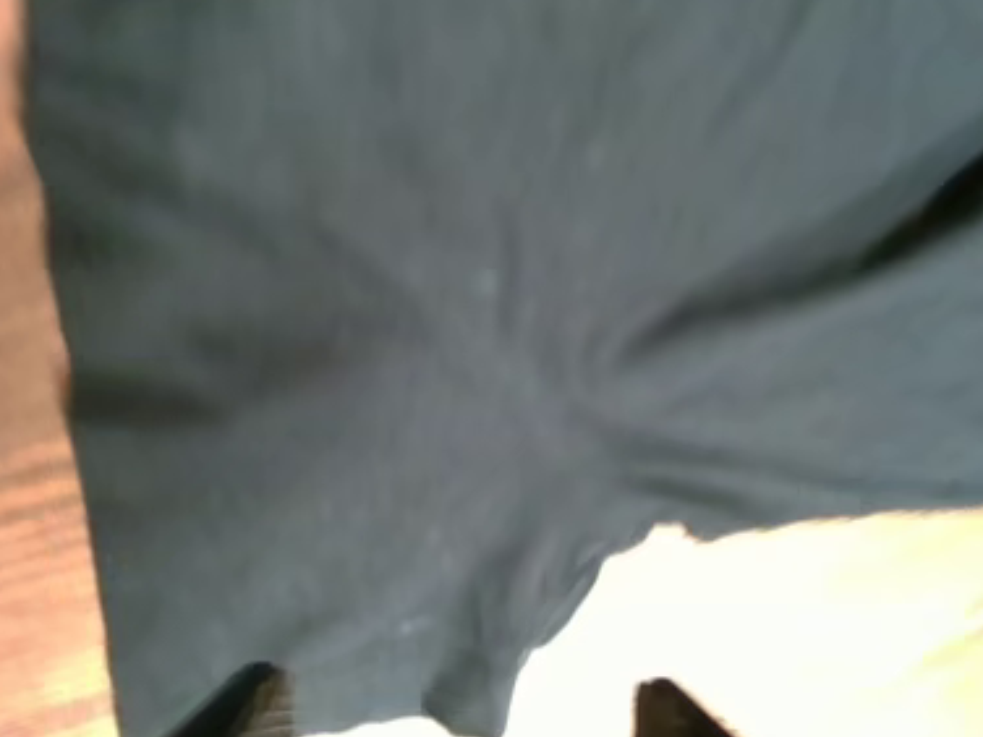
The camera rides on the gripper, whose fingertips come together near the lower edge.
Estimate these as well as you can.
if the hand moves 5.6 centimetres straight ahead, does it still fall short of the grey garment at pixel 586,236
yes
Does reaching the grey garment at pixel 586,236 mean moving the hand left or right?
right
